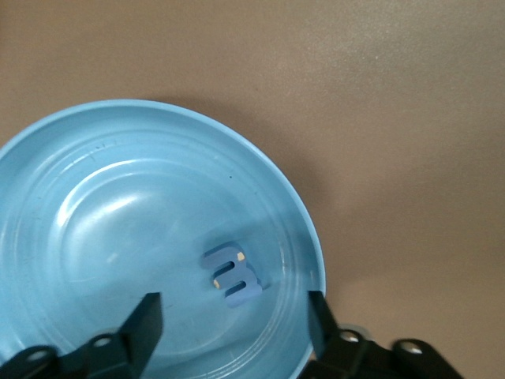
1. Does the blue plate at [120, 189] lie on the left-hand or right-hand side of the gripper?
left
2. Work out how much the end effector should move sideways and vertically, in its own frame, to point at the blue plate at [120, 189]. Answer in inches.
2.6 inches to the left, 2.3 inches up
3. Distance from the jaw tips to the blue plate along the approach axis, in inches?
0.8 inches
